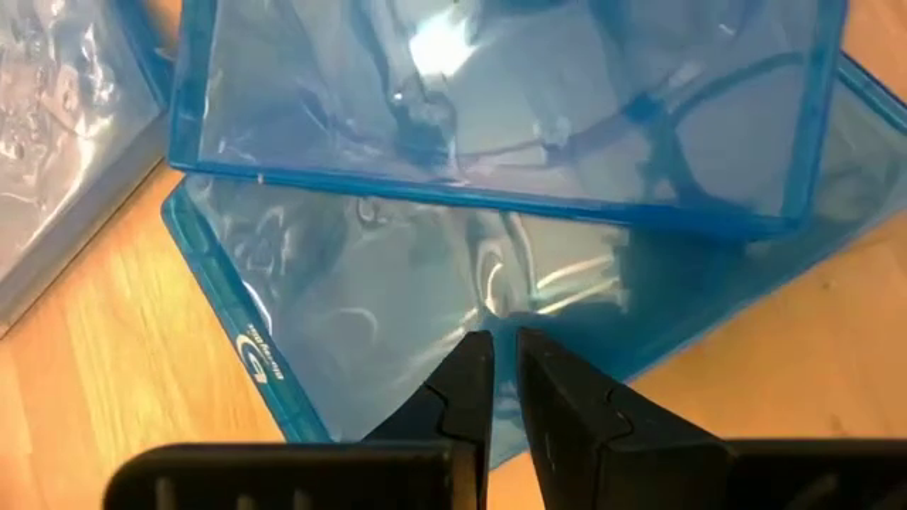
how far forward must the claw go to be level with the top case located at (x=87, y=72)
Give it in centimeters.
That'd be 10.6cm.
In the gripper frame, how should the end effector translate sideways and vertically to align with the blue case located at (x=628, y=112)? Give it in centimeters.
You'd move 3.2cm right and 5.1cm up.
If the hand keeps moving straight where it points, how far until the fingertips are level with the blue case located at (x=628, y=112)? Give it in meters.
Approximately 0.021m.
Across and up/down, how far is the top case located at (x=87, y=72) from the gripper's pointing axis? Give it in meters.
Move the gripper 0.164m left and 0.064m up.
